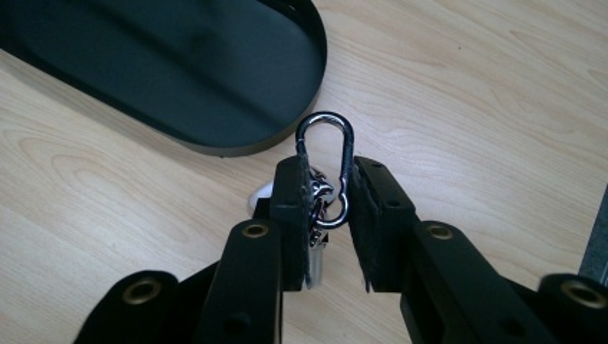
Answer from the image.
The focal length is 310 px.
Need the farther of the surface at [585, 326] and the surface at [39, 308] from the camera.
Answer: surface at [39, 308]
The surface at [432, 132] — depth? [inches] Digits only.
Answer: 10.1
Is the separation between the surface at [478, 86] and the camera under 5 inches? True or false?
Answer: false
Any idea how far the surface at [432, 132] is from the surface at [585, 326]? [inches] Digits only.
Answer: 8.8
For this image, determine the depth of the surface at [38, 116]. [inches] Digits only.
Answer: 9.6
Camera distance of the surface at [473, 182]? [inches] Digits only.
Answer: 9.9
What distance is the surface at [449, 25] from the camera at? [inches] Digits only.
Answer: 11.0
